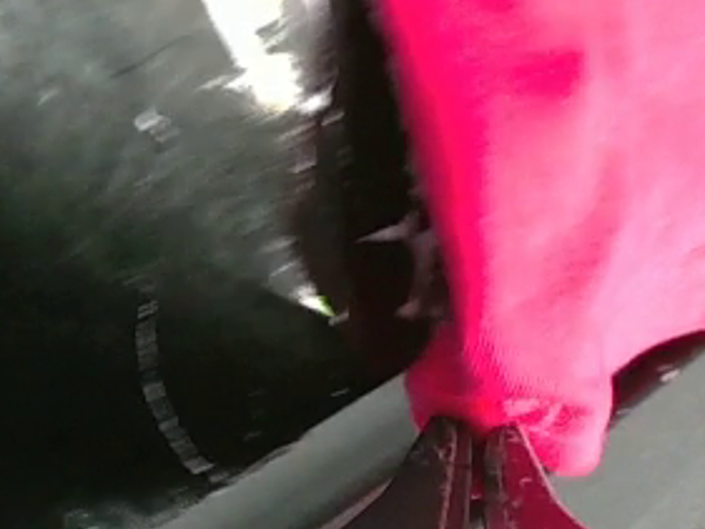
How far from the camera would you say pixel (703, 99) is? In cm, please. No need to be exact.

about 16 cm

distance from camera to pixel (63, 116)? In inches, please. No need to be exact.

about 4 in

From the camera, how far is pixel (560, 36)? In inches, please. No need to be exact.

about 5 in

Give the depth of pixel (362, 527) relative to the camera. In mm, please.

about 98 mm

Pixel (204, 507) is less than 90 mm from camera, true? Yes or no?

no

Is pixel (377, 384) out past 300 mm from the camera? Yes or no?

no

